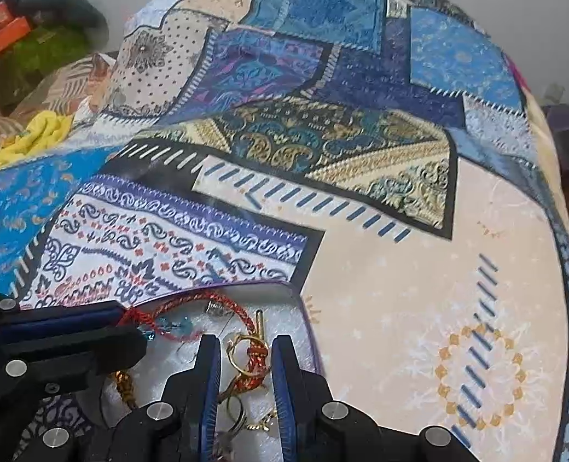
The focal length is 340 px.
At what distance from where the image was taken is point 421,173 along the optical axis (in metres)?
0.214

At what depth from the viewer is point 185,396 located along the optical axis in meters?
0.080

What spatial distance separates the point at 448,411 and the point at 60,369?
0.158 meters

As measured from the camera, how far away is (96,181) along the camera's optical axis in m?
0.205

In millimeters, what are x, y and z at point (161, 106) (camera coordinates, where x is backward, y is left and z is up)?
(-455, 176, 189)

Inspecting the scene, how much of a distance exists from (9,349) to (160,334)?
0.220 feet

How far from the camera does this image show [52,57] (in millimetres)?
1168

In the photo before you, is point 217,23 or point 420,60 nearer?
point 420,60

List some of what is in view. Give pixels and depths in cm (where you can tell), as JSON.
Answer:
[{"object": "red bracelet", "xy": [164, 313]}, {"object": "gold clasp", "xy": [251, 354], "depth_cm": 12.8}, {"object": "tin", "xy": [301, 307], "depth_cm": 13.0}]

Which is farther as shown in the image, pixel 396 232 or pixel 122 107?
pixel 122 107

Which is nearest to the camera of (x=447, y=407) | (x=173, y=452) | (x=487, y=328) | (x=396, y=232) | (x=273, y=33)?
(x=173, y=452)

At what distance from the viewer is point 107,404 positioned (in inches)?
4.34

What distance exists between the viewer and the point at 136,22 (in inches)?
20.53

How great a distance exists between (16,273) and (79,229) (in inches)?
2.36

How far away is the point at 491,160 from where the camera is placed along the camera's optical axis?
0.238 metres

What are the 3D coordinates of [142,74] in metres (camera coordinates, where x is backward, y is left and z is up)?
(-0.476, 0.221, 0.262)

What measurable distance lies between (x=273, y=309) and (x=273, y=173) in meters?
0.101

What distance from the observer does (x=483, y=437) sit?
11.6 cm
